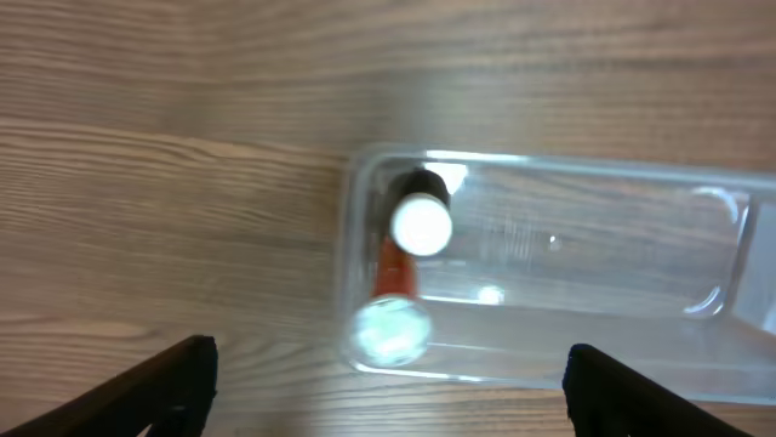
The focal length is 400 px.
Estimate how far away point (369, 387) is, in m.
0.341
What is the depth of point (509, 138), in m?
0.300
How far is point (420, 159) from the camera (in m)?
0.304
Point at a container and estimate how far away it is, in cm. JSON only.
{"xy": [608, 254], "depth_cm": 31.7}
